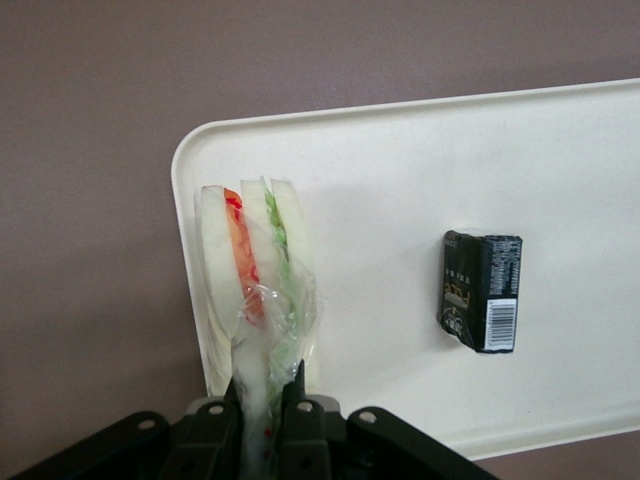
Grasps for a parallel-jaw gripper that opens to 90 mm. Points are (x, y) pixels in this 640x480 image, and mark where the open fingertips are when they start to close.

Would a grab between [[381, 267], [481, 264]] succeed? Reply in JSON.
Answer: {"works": false, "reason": "finger_hits_object"}

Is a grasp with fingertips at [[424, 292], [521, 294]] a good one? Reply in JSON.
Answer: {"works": true}

